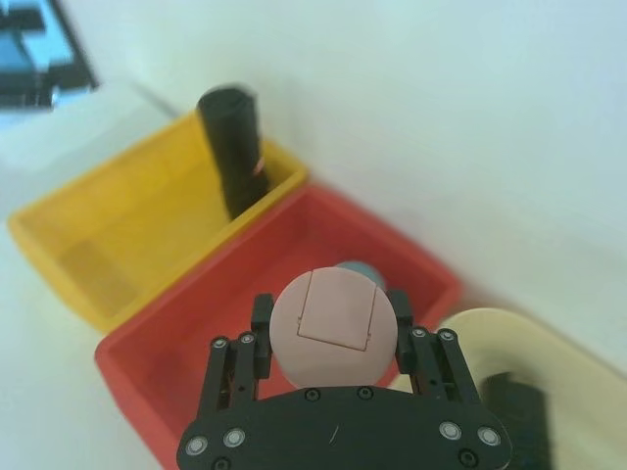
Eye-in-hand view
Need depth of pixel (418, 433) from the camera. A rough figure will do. 10 cm
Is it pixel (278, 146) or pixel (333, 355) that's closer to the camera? pixel (333, 355)
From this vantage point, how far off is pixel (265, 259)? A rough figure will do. 39 cm
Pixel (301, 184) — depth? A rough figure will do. 39 cm
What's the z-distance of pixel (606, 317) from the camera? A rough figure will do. 25 cm
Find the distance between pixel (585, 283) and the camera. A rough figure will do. 25 cm
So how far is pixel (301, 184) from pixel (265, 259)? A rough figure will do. 8 cm
